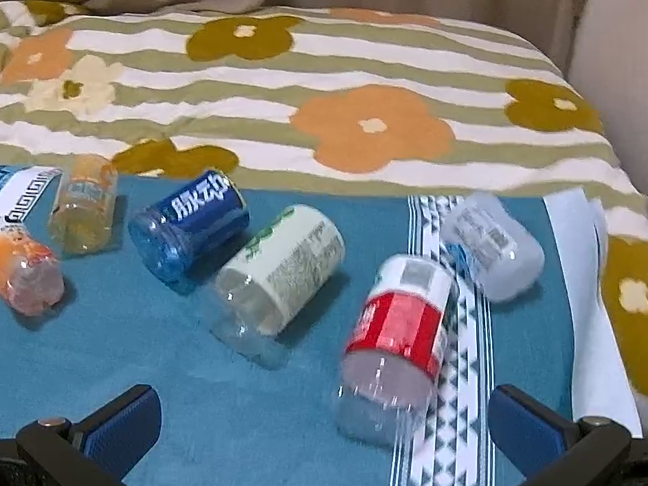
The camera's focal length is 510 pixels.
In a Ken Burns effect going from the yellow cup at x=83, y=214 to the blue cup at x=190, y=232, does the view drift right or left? right
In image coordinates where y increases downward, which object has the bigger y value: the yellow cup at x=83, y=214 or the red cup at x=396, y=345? the red cup
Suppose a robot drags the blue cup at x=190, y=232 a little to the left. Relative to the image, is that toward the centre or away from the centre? away from the centre
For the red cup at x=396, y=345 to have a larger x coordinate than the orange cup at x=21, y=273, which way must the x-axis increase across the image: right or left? right
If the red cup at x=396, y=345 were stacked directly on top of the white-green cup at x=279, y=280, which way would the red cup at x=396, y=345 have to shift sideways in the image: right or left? left
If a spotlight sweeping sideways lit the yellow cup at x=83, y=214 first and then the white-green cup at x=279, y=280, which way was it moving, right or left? right
